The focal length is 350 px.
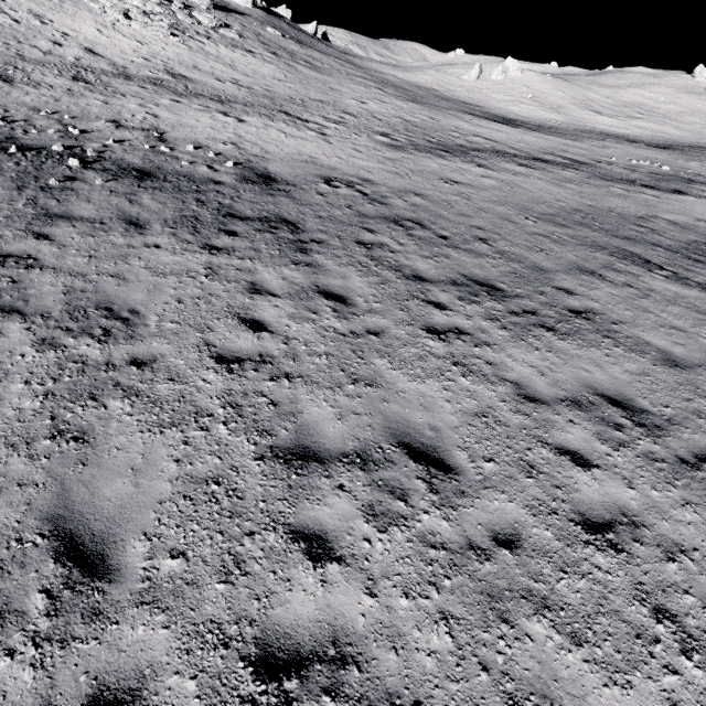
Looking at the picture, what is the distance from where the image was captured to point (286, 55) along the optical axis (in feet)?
129

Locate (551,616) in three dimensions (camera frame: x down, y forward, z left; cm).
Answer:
(280, 375, -211)

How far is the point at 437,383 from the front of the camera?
6.21 m

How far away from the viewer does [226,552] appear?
12.5ft

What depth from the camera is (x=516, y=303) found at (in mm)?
8695

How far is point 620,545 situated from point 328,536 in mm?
3677

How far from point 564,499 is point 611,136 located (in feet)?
186

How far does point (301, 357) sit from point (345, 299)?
2182mm

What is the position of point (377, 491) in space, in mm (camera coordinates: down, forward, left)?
(1783, 4547, -320)

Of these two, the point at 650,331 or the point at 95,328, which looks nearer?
the point at 95,328

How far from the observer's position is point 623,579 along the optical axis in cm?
413

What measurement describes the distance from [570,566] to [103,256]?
32.9ft

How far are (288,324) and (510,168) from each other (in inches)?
771

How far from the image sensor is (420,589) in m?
3.78

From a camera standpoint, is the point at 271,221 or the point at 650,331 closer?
the point at 650,331

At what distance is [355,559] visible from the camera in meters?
3.91

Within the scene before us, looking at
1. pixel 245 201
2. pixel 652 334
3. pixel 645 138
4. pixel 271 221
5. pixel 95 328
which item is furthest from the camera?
pixel 645 138

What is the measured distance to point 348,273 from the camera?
874 centimetres

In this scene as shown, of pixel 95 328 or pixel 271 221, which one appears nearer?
pixel 95 328

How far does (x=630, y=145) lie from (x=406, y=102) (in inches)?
990

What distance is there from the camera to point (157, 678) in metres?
3.01

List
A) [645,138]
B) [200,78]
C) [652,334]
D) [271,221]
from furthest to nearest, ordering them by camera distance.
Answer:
[645,138]
[200,78]
[271,221]
[652,334]

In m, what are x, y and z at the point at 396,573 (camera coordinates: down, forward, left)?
(2.41, 3.87, -0.48)
